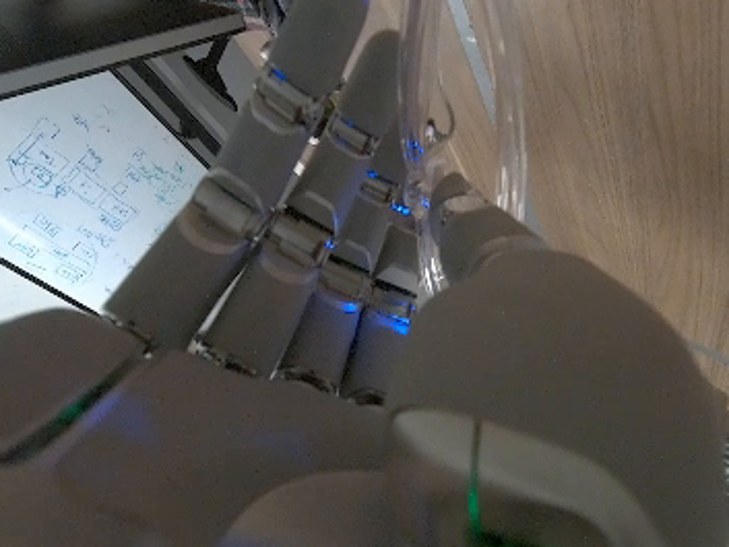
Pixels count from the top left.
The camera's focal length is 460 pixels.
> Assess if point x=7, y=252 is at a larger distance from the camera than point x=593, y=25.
yep
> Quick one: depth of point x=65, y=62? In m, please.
0.59 m
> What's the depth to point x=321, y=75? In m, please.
0.10 m
